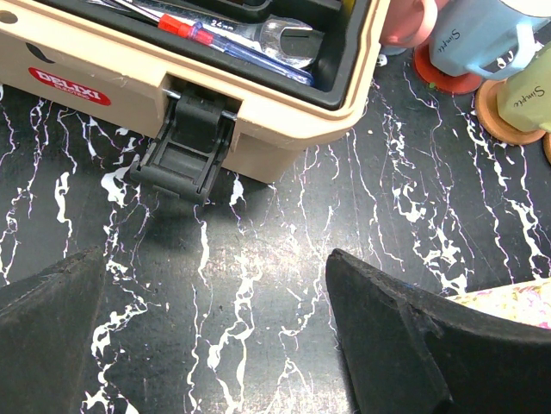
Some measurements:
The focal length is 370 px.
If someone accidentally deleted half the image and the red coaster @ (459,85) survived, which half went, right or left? left
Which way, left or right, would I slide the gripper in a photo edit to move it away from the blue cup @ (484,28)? left
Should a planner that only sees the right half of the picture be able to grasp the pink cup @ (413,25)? yes
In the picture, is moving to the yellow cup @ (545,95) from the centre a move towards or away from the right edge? towards
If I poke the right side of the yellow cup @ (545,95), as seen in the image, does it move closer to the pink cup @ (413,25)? yes
